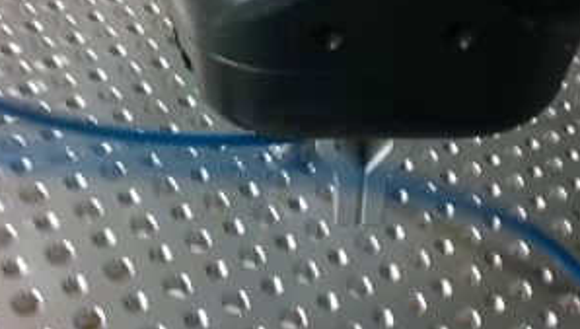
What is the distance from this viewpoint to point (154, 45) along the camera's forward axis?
285mm

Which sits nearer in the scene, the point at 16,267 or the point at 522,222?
the point at 16,267

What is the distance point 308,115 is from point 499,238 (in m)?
0.173

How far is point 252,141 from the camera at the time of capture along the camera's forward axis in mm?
249

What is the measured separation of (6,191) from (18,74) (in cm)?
6.5

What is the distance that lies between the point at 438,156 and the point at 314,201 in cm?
6.8

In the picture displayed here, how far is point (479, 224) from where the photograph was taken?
0.785 ft

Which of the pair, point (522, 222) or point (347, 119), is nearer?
point (347, 119)

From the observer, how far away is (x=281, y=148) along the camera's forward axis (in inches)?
9.81

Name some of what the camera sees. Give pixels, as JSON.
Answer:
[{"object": "blue cable", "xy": [90, 131]}]

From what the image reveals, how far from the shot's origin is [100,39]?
0.918 ft

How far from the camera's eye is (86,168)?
0.225m

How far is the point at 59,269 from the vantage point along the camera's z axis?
194mm

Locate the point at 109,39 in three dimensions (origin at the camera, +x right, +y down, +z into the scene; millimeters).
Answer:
(-84, -58, 281)

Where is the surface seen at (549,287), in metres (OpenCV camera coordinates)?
(0.099, 0.047, 0.223)

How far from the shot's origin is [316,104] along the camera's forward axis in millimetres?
86

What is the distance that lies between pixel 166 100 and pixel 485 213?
0.144 meters

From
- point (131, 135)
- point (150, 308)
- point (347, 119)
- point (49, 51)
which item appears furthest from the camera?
point (49, 51)
